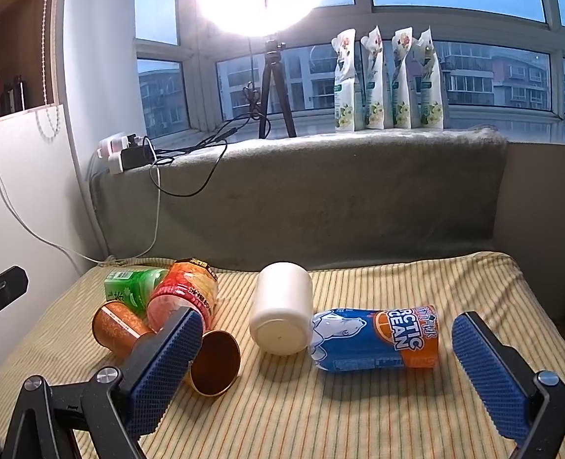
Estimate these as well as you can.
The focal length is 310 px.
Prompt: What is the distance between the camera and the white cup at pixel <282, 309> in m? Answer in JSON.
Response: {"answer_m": 0.295}

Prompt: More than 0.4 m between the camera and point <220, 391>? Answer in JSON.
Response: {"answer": false}

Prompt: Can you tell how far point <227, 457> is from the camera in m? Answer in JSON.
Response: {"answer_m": 0.205}

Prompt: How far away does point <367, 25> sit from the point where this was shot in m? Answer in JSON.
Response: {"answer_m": 0.928}

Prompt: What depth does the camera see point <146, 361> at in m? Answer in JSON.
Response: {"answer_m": 0.076}

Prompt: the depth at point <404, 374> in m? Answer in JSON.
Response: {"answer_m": 0.255}

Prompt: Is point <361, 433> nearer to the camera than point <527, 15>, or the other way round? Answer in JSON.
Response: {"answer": "point <361, 433>"}

